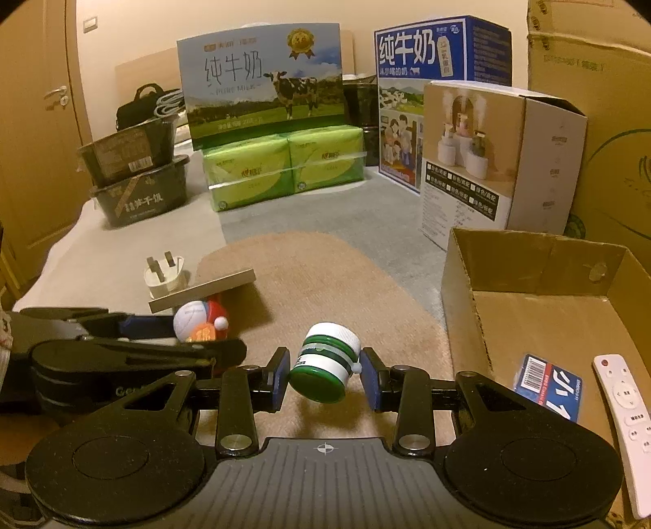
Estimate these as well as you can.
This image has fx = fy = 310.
1. relative to the camera, is the open cardboard box at (460,281) farther or closer than the small white-and-green jar?
farther
2. From the camera's view, does the small white-and-green jar sit to the right or to the left of the blue packet?
left
3. For a robot that picked up the small white-and-green jar, which way would it carry it to reach the open cardboard box at (460,281), left or right in the frame?
right
4. Quick check: is the small white-and-green jar more than 1.1 cm wide?
yes
